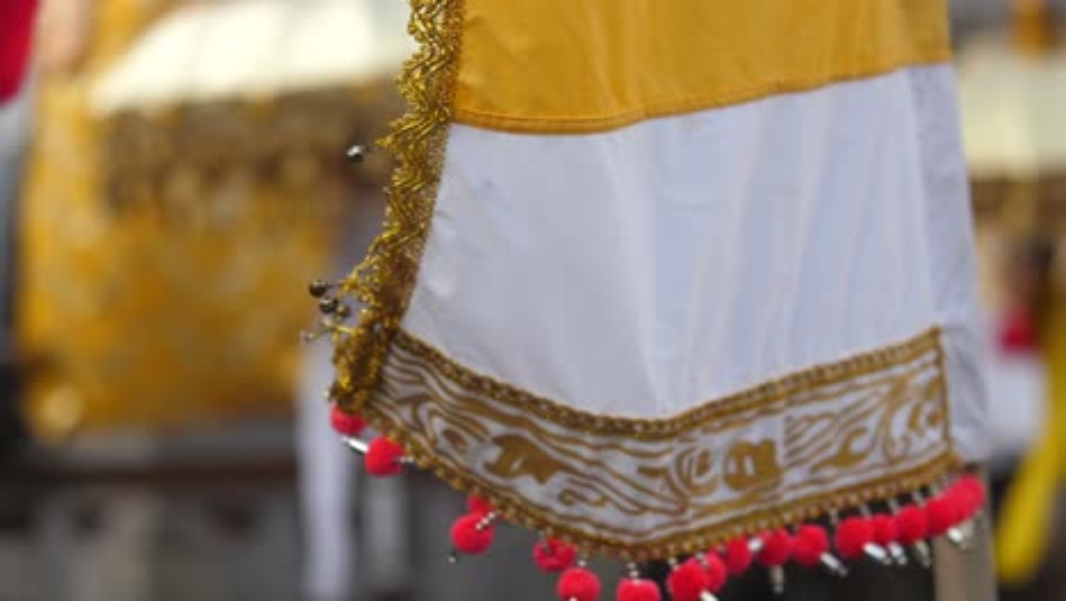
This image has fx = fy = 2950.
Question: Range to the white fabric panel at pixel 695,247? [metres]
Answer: Approximately 1.34 m

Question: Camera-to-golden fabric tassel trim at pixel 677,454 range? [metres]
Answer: Approximately 1.33 m

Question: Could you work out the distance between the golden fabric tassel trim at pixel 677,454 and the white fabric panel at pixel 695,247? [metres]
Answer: Approximately 0.09 m

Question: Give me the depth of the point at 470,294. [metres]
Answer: Approximately 1.30 m

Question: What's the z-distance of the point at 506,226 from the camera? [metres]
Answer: Approximately 1.29 m

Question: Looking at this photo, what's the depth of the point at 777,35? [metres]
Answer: Approximately 1.38 m

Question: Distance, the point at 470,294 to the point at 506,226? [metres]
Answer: Approximately 0.03 m

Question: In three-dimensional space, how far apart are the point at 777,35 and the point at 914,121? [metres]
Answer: Approximately 0.10 m

